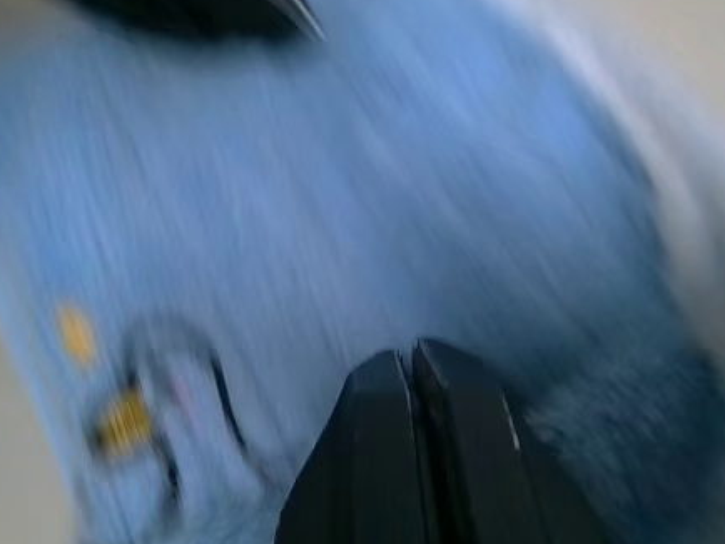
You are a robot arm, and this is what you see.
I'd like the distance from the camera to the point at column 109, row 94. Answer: 13.8 cm
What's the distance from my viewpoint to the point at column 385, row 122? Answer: 12.8 cm
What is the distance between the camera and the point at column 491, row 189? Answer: 11.9 cm
